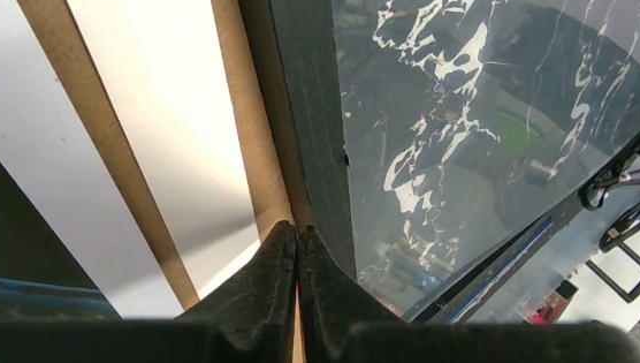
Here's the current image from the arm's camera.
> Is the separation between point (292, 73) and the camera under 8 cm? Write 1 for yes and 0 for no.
0
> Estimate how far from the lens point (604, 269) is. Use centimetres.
219.6 cm
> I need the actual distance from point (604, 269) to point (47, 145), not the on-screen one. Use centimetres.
249.6 cm
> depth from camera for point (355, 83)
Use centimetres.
15.0 cm
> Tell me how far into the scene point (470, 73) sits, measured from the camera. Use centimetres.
19.5 cm
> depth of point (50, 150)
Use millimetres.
93 mm
